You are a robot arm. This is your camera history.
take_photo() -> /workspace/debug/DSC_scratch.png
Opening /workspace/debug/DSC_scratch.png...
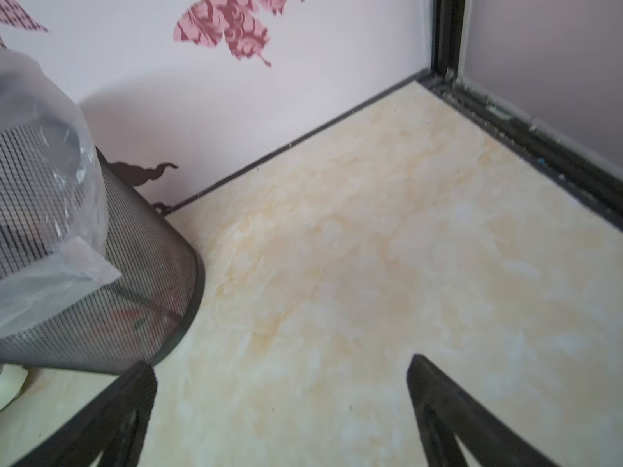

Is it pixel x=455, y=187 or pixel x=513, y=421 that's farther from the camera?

pixel x=455, y=187

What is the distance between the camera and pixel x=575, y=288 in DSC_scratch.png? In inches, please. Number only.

9.4

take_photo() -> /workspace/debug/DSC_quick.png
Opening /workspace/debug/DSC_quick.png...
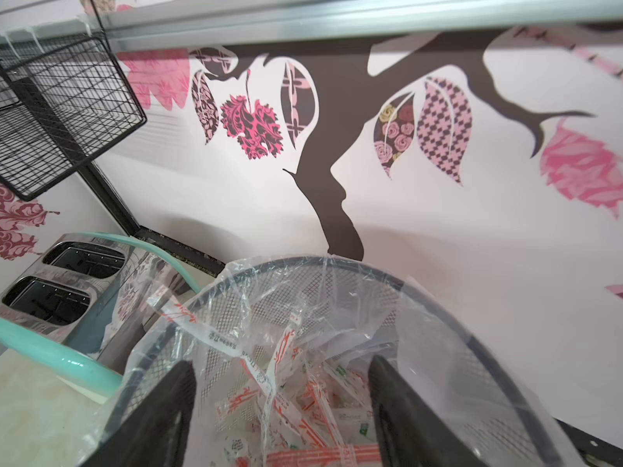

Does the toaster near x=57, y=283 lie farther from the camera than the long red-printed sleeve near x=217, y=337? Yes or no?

Yes.

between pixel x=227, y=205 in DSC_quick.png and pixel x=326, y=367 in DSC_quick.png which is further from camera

pixel x=227, y=205 in DSC_quick.png

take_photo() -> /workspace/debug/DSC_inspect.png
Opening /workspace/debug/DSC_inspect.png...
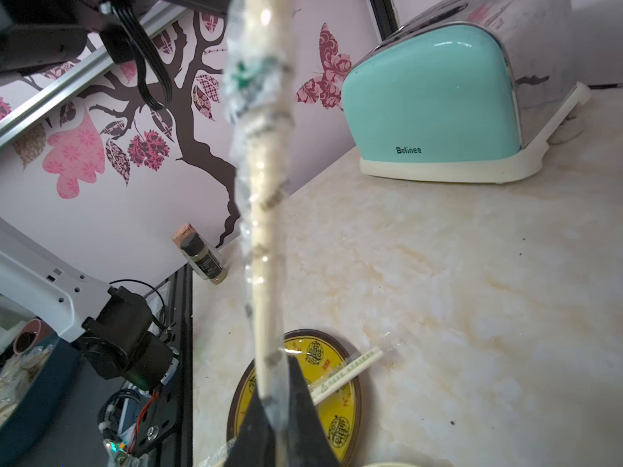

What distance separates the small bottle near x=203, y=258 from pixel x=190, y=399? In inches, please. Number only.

8.9

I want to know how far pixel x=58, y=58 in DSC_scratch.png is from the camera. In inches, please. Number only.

12.0

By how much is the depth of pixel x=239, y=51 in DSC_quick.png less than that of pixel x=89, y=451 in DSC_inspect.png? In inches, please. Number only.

4.5

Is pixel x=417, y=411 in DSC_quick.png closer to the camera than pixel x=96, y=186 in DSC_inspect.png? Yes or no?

Yes.

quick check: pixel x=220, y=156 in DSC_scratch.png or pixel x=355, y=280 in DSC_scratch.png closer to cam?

pixel x=355, y=280 in DSC_scratch.png

